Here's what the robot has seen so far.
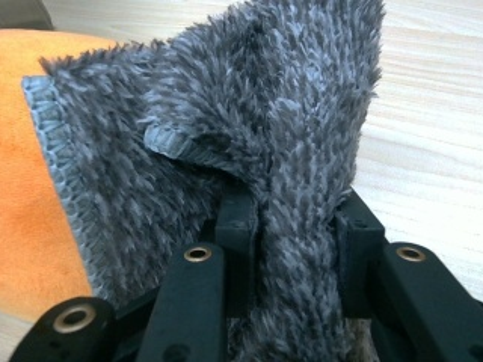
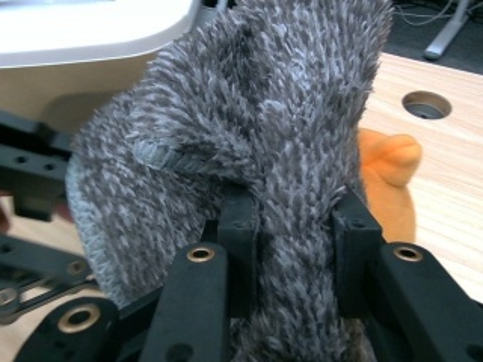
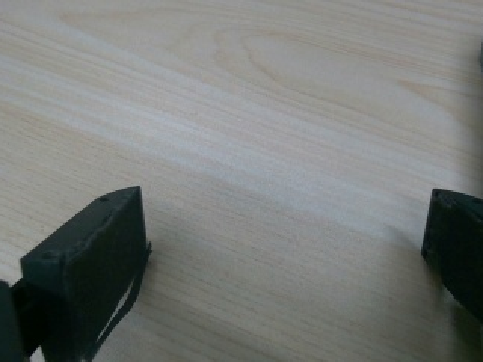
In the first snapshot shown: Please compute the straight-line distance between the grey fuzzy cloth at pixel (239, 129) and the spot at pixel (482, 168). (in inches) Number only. 6.9
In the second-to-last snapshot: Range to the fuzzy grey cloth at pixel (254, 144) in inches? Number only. 3.6
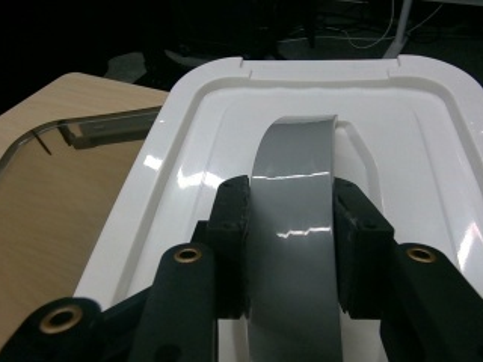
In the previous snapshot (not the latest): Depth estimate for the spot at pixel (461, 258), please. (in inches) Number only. 2.9
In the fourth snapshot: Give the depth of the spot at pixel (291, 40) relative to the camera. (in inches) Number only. 77.0
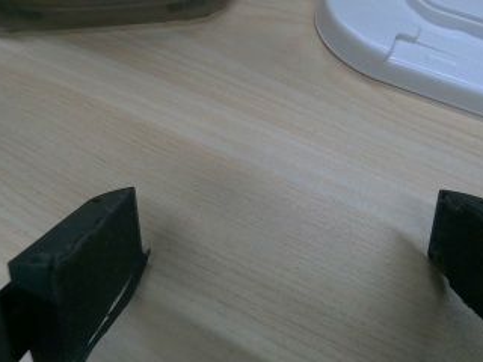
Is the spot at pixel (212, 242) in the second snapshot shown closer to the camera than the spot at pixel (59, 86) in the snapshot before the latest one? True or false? true
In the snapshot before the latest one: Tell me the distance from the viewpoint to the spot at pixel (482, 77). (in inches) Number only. 59.0
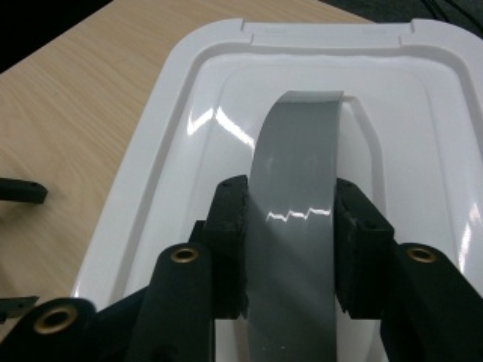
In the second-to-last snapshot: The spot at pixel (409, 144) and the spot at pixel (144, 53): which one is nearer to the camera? spot at pixel (409, 144)
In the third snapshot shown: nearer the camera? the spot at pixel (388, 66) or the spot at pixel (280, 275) spot at pixel (280, 275)
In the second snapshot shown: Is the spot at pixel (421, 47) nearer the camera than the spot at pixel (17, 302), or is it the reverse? spot at pixel (17, 302)
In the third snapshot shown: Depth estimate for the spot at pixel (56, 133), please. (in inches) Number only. 5.0
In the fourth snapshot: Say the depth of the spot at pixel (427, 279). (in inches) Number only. 2.4
